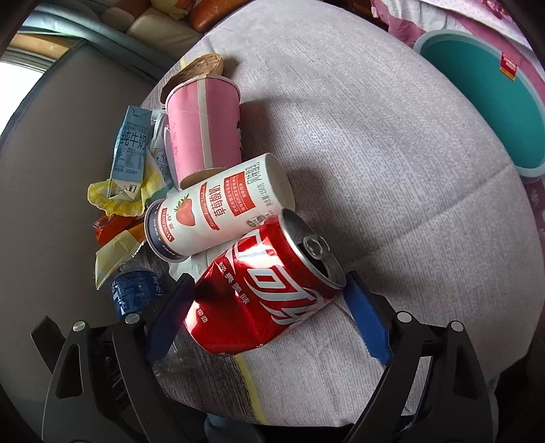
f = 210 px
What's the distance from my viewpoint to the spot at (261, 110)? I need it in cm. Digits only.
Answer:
17.7
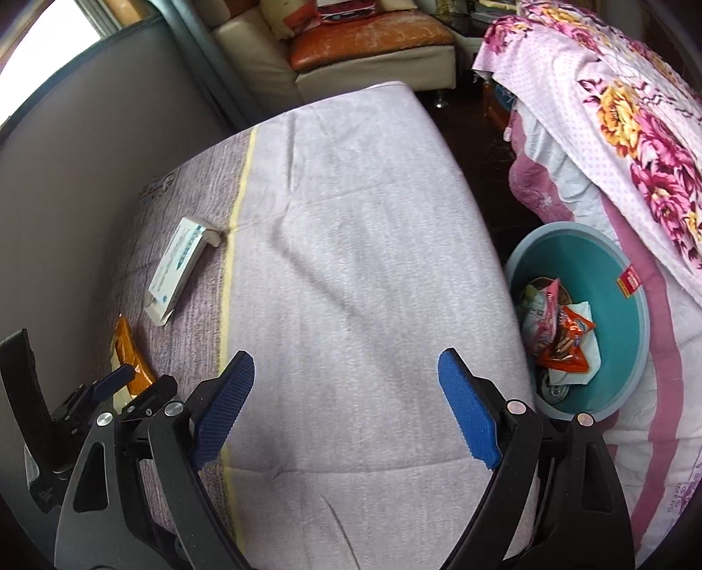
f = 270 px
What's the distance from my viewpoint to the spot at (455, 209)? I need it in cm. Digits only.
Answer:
22.8
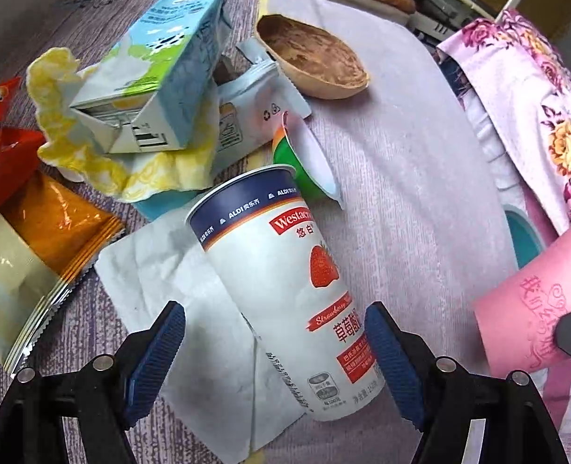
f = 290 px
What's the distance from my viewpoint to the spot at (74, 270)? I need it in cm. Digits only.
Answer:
12.0
